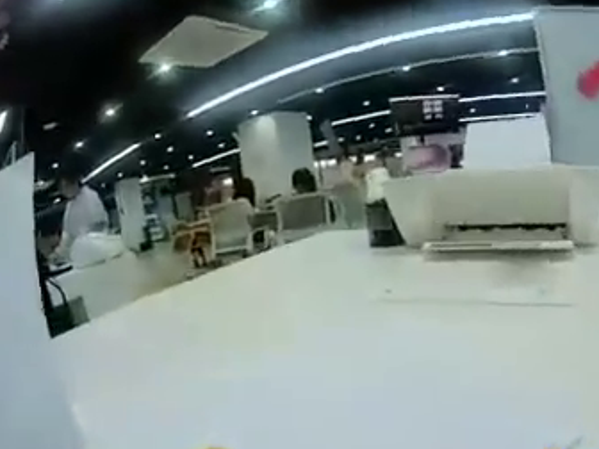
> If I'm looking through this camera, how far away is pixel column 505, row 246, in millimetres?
522 millimetres
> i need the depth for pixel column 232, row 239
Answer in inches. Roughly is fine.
148 inches
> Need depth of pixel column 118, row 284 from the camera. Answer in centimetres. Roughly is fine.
187 centimetres
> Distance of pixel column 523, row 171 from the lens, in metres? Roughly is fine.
0.55 metres
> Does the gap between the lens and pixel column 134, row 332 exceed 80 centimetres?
No
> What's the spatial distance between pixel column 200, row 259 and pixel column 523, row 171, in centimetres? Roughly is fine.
408 centimetres
